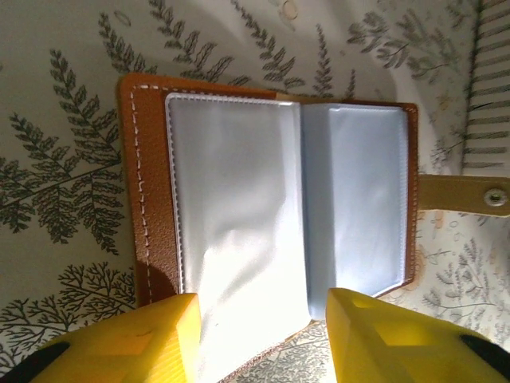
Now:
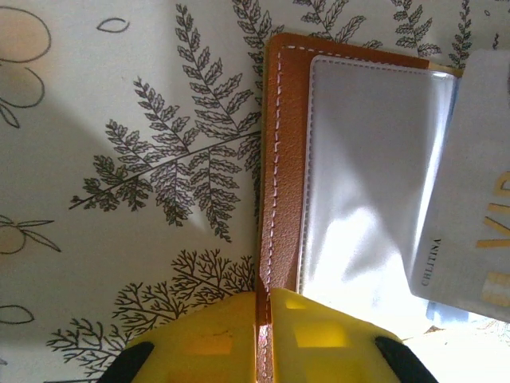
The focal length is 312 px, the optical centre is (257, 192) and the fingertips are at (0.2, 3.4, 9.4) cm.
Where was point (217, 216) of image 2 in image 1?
[102, 232]
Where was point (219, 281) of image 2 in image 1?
[108, 291]
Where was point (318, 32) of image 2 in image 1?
[189, 71]
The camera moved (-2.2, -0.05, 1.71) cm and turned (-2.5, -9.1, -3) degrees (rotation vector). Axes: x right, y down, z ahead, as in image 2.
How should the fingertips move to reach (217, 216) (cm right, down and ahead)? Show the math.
In image 1: (102, 232)
Lens distortion: small
Without the rotation = (102, 232) rotated by (2.5, 9.1, 3) degrees = (159, 210)
Shift in x = 159 - 217 = -58 px
Pixels from centre = 159 - 257 = -98 px
Depth = (focal length × move right - pixels from centre × move ahead) / shift = (312 × (-2.2) - (-98) × 1.71) / (-58) = (-686.4 - (-167.58)) / (-58) = -518.82 / (-58) = 8.9 cm
Right of the camera = (x - centre x) × depth / focal length = (217 - 257) × 8.9 / 312 = -1.1 cm
Down from the camera = (y - centre y) × depth / focal length = (216 - 192) × 8.9 / 312 = 0.7 cm
From the fingertips = (right, down, depth) - fingertips = (-1.1, 0.7, 8.9) - (0.2, 3.4, 9.4) = (-1.3, -2.7, -0.5) cm
Would closing now pinch that exact spot? no
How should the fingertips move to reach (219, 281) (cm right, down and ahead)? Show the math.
In image 1: (108, 291)
Lens distortion: small
Without the rotation = (108, 291) rotated by (2.5, 9.1, 3) degrees = (162, 265)
Shift in x = 162 - 219 = -57 px
Pixels from centre = 162 - 257 = -95 px
Depth = (focal length × move right - pixels from centre × move ahead) / shift = (312 × (-2.2) - (-95) × 1.71) / (-57) = (-686.4 - (-162.45)) / (-57) = -523.95 / (-57) = 9.2 cm
Right of the camera = (x - centre x) × depth / focal length = (219 - 257) × 9.2 / 312 = -1.1 cm
Down from the camera = (y - centre y) × depth / focal length = (281 - 192) × 9.2 / 312 = 2.6 cm
From the fingertips = (right, down, depth) - fingertips = (-1.1, 2.6, 9.2) - (0.2, 3.4, 9.4) = (-1.3, -0.8, -0.2) cm
Would closing now pinch that exact spot? yes
